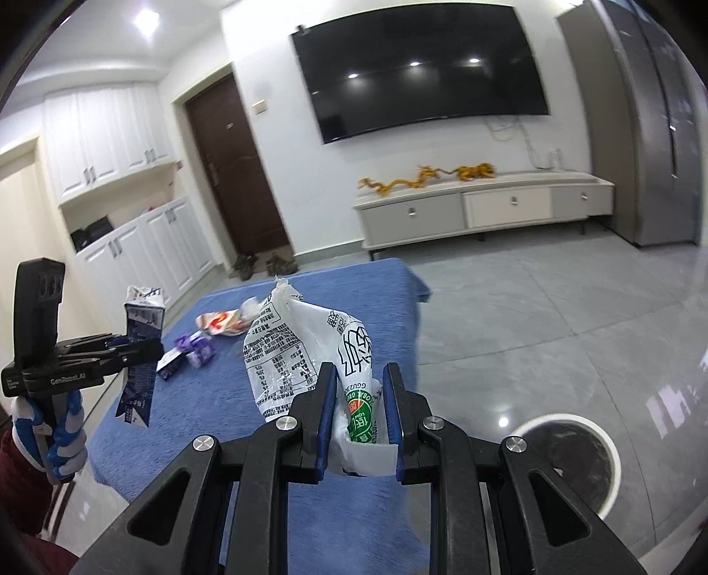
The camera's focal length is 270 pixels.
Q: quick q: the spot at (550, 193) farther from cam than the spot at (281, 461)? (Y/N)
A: Y
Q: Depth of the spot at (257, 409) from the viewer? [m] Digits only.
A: 0.32
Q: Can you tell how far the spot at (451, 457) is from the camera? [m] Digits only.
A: 0.06
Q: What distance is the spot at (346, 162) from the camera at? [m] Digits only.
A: 1.64
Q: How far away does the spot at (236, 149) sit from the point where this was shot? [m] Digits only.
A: 2.22
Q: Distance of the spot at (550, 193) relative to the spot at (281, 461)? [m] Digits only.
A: 1.85
